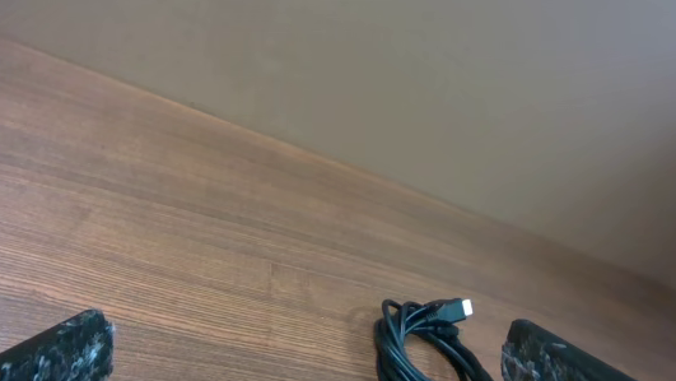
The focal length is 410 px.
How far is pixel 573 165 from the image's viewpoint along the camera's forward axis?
730 mm

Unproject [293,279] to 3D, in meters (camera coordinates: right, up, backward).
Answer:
(-0.042, -0.083, -0.382)

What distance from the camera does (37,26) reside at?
50.1cm

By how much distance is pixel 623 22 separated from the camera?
23.96 inches

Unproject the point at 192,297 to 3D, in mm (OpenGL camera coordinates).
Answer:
(-112, -82, -310)

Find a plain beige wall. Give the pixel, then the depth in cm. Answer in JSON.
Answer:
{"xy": [414, 61], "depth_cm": 59.7}

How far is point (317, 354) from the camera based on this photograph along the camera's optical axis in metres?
0.323

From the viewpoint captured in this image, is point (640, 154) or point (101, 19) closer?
point (101, 19)

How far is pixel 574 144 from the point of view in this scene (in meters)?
0.708

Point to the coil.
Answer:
(427, 361)

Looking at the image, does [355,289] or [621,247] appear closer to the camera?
[355,289]

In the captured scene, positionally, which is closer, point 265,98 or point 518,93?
point 265,98

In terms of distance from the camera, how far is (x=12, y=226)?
0.928 ft

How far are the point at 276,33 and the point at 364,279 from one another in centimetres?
34.3

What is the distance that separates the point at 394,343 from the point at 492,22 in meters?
0.463

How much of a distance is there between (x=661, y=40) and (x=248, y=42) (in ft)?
1.973

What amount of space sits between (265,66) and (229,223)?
10.36 inches

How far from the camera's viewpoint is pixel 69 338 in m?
0.076

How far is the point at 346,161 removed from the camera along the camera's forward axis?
66.6cm
